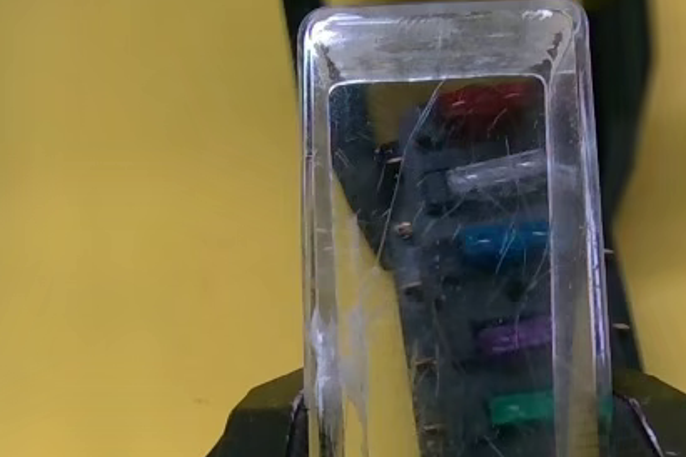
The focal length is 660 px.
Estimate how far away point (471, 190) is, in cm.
10.3
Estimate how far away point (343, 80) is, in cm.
10.2
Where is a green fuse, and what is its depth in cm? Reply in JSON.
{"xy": [521, 407], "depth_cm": 10.1}
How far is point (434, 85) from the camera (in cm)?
10.6
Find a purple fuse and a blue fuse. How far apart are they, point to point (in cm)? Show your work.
Purple fuse: at (521, 336), depth ≈ 10.1 cm
Blue fuse: at (503, 244), depth ≈ 10.2 cm
Offset in the image plane ≈ 1.5 cm
Depth offset = 10.2 − 10.1 = 0.1 cm
Total distance = √(offset in the image plane² + depth offset²) = √(1.5² + 0.1²) = 1.5 cm
